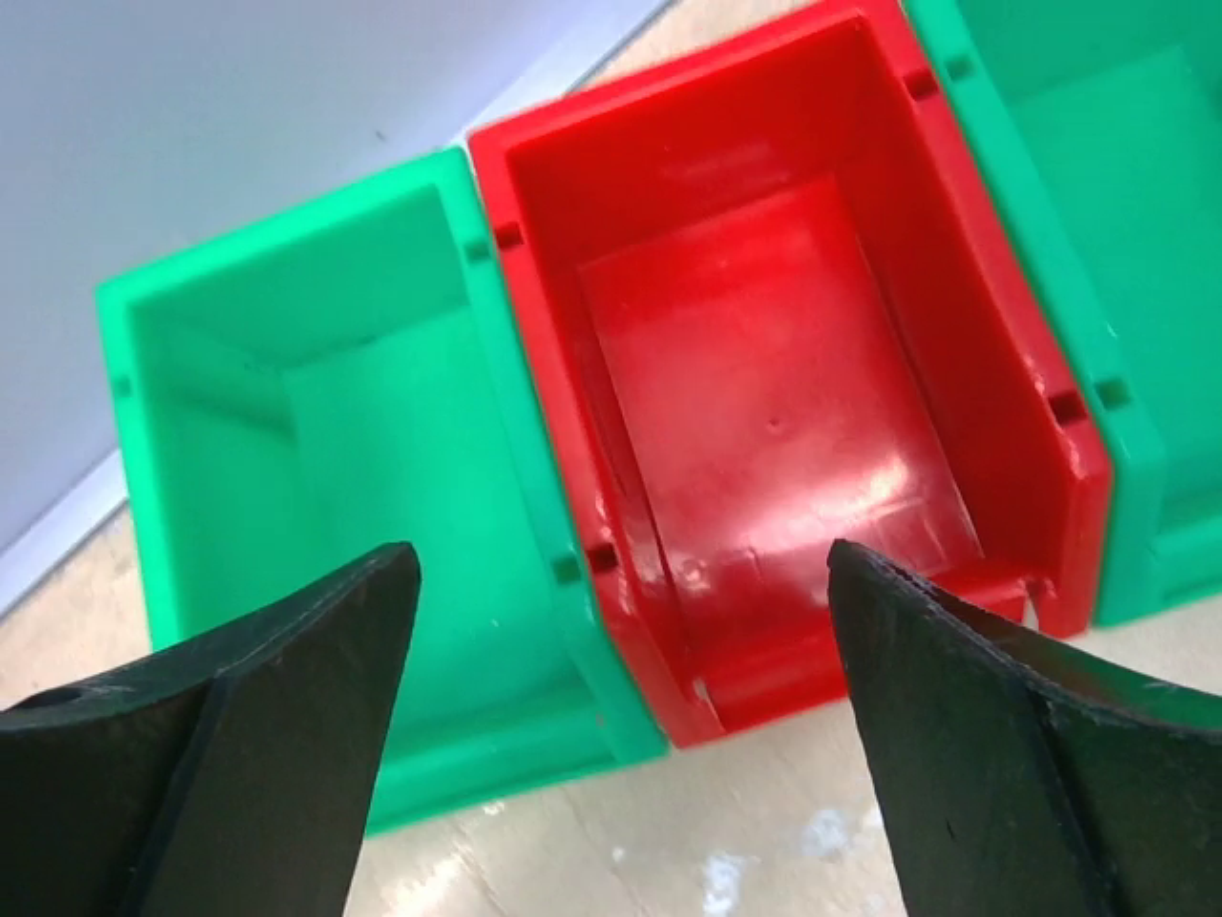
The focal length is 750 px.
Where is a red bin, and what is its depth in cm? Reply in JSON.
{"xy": [791, 344], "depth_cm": 25.9}
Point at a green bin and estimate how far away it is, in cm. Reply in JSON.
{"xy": [319, 381], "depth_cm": 28.3}
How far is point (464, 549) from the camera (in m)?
0.27
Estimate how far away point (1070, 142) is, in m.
0.26
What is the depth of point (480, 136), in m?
0.20
